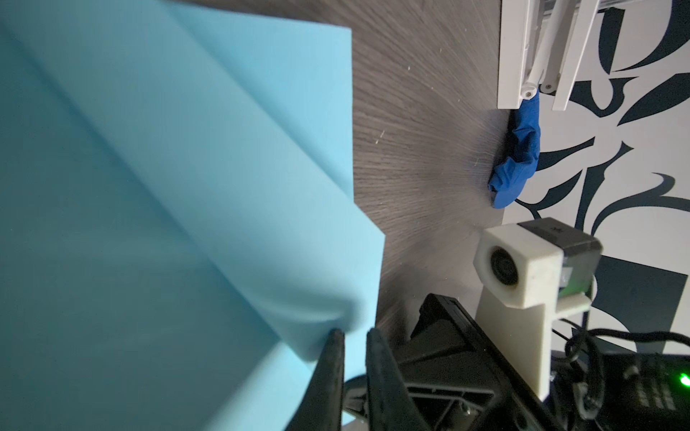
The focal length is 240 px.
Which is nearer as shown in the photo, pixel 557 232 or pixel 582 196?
pixel 557 232

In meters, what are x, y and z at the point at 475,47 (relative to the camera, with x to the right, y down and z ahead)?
(0.106, -0.128, 0.208)

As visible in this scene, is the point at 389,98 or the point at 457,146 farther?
the point at 457,146

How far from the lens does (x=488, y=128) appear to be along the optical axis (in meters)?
0.297

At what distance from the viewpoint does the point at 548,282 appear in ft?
0.360

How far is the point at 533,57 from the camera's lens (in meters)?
0.273

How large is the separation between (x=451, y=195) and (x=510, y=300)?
12.5 cm

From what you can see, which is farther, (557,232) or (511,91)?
(511,91)

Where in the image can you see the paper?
[187, 187]

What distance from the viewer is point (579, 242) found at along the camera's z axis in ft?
0.363

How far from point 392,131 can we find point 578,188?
0.605 meters

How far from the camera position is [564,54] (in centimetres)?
24.6

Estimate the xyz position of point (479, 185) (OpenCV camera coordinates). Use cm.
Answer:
(16.4, -2.6, 31.3)

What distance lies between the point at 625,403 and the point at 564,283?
0.299 feet

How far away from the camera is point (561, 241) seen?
0.371ft

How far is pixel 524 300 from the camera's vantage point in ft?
0.367

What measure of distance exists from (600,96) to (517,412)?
0.635 meters

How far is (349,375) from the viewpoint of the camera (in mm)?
119
